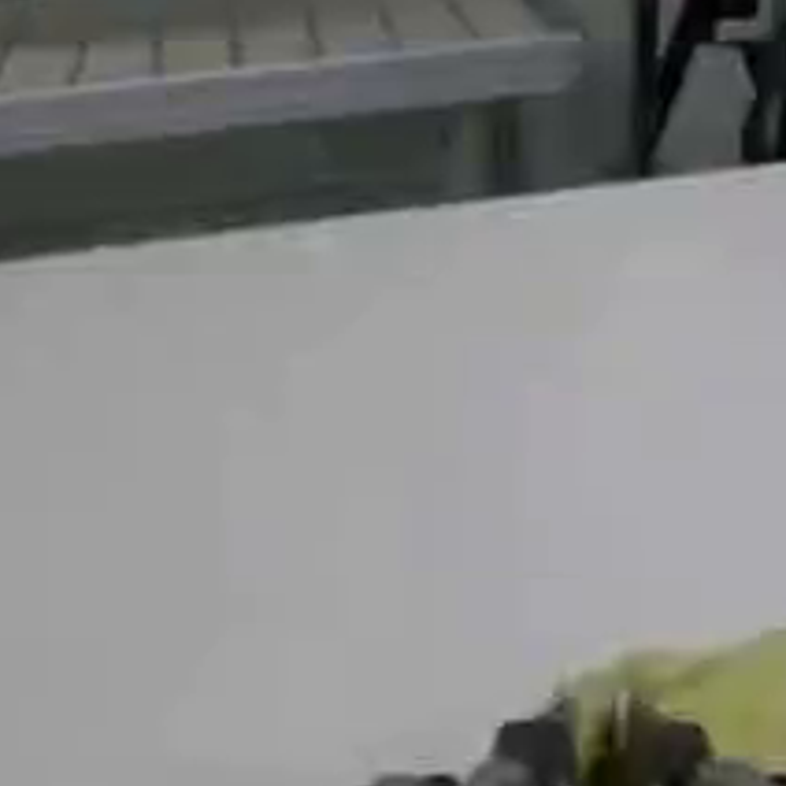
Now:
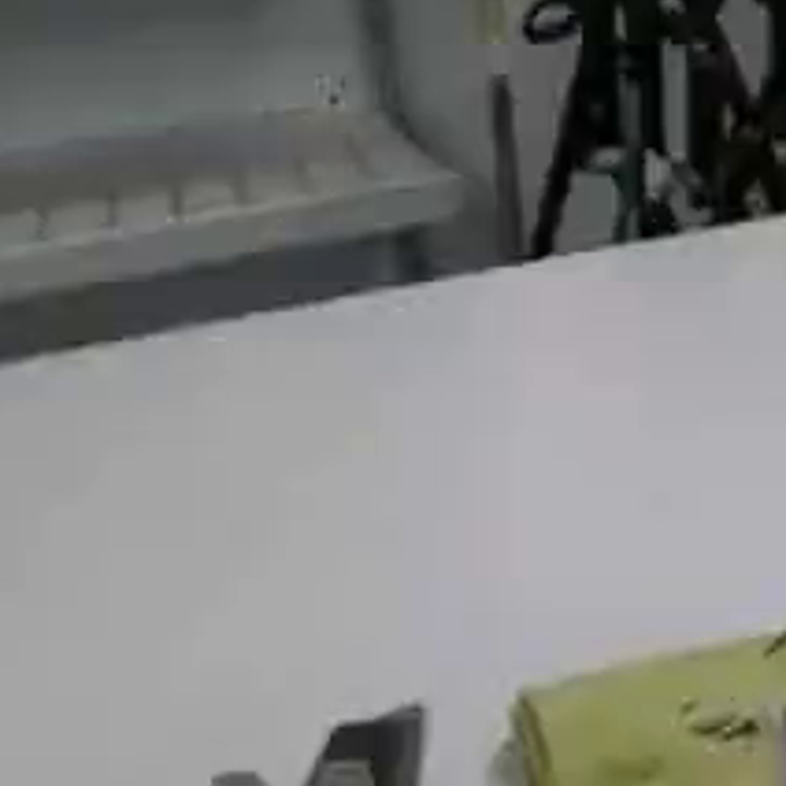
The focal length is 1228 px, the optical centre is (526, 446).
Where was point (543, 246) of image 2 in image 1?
[659, 130]
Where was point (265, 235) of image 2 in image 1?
[341, 95]
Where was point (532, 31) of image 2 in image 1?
out of view
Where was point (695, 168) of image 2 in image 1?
out of view
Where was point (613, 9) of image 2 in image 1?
out of view
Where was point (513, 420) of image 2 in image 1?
[722, 431]
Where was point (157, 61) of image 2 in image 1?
out of view
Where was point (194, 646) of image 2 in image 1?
out of view
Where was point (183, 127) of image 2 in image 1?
out of view
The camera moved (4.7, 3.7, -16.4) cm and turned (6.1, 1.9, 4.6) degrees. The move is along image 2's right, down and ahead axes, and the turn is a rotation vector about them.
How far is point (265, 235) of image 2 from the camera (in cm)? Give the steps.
Match in image 1: (341, 95)
Lens distortion: small
Without the rotation = (341, 95) rotated by (-6.1, -1.9, -4.6) degrees = (282, 248)
Parallax in x = 282 − 265 = 17 px
Pixels from centre = 282 − 526 = -244 px
Depth = (focal length × move right − pixels from centre × move ahead) / parallax = (1228 × 4.7 − (-244) × (-16.4)) / 17 = (5771.6 − 4001.6) / 17 = 1770 / 17 = 104.1 cm
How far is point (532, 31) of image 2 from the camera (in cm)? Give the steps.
Match in image 1: out of view, so can't triangulate
Depth ≈ 136.5 cm
